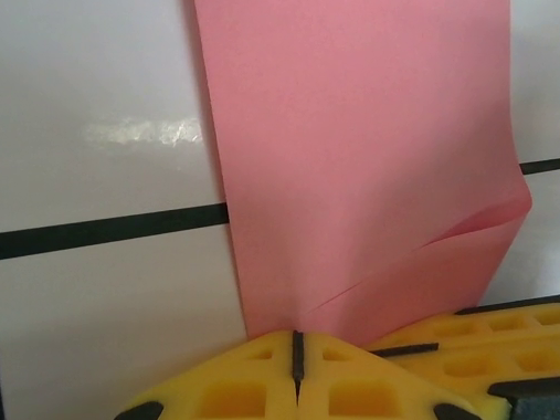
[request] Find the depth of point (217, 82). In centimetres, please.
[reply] 7.6cm
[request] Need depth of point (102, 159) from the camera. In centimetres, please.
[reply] 6.9cm
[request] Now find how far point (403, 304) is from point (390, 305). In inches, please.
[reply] 0.2in
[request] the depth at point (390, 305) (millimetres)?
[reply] 111mm
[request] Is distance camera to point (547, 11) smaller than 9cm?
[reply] no
